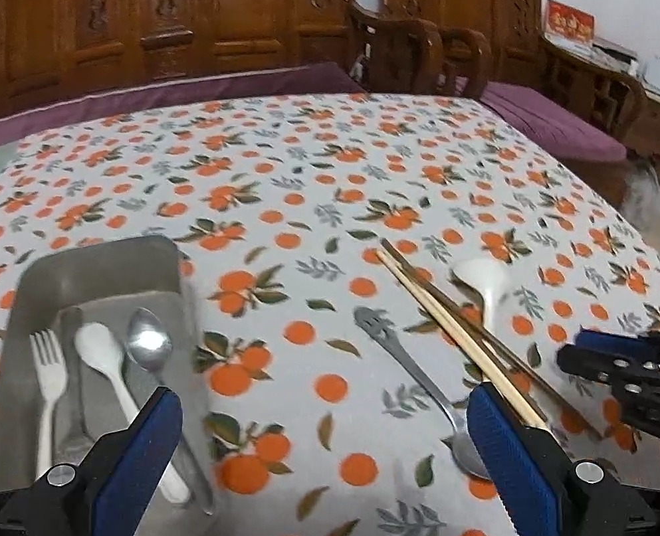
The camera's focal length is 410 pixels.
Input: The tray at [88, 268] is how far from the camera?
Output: Maybe 262 mm.
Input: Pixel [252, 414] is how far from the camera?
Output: Maybe 232 mm.
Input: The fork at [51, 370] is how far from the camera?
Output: Maybe 222 mm.
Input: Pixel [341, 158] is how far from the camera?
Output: Maybe 487 mm.
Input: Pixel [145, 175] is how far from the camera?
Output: Maybe 433 mm.
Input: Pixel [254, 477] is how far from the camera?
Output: Maybe 202 mm.
